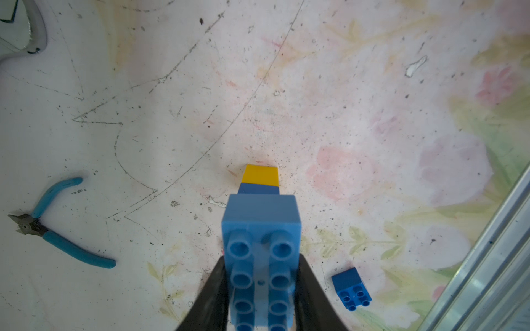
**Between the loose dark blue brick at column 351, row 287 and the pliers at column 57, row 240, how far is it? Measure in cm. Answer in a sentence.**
The estimated distance from the loose dark blue brick at column 351, row 287 to the pliers is 35.5 centimeters.

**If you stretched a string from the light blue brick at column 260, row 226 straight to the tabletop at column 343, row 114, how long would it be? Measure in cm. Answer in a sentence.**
The light blue brick at column 260, row 226 and the tabletop sit about 13.6 centimeters from each other.

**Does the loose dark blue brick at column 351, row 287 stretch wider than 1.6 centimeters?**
yep

